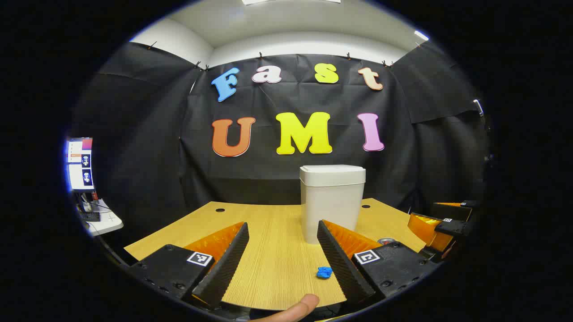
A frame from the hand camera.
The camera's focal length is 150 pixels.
(1) How far into the scene is the desk @ [268, 264], counting from the camera?
A. 3.9 inches
B. 12.2 inches
C. 2.2 inches
D. 6.9 inches
Solution: B. 12.2 inches
(2) How far into the scene is the bin @ [332, 201], counting from the camera?
A. 15.1 inches
B. 7.8 inches
C. 4.0 inches
Solution: A. 15.1 inches
(3) How far into the scene is point [228, 188], counting from the camera?
A. 255.9 inches
B. 34.0 inches
C. 130.7 inches
D. 66.7 inches
Solution: B. 34.0 inches
(4) How far into the scene is point [281, 123], counting from the camera?
A. 7.5 inches
B. 35.6 inches
C. 3.5 inches
D. 16.4 inches
Solution: B. 35.6 inches
(5) How far into the scene is point [215, 115], counting from the camera?
A. 16.7 inches
B. 34.9 inches
Solution: B. 34.9 inches
(6) How far into the scene is point [314, 91], counting from the camera?
A. 93.1 inches
B. 58.1 inches
C. 149.1 inches
D. 36.2 inches
Solution: D. 36.2 inches
(7) Where along the depth axis is point [203, 211], counting from the camera?
A. 7.4 inches
B. 13.9 inches
C. 26.0 inches
D. 4.0 inches
Solution: C. 26.0 inches
